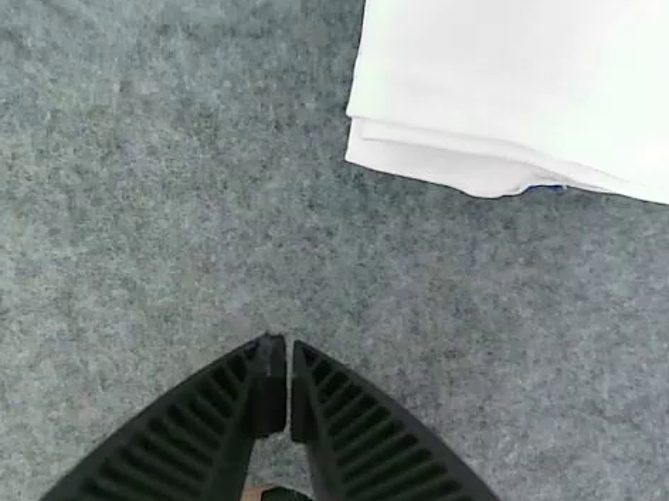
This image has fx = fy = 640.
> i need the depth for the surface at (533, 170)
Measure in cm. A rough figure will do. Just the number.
20
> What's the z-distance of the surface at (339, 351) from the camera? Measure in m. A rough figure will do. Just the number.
0.25
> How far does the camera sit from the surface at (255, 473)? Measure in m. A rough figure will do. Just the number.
0.26
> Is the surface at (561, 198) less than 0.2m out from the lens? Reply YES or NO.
NO
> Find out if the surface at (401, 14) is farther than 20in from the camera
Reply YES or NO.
NO
